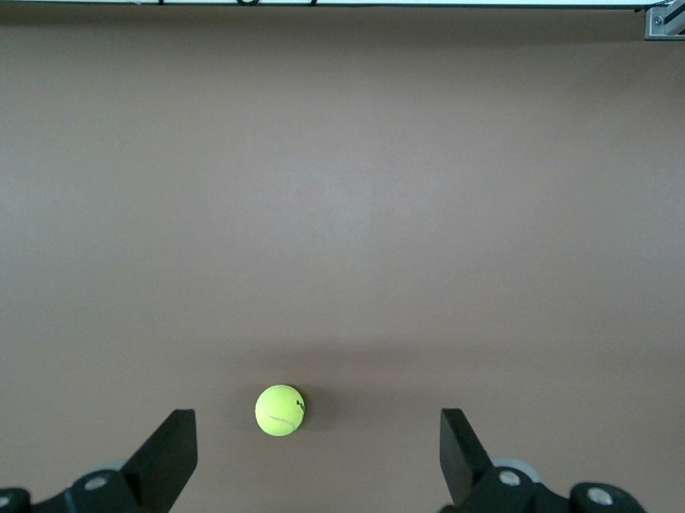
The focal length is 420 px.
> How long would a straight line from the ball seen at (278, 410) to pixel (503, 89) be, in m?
about 0.529 meters
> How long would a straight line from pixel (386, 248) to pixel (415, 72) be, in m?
about 0.250 meters
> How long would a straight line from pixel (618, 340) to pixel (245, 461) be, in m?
about 0.550 meters
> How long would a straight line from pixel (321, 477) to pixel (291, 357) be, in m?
about 0.175 meters
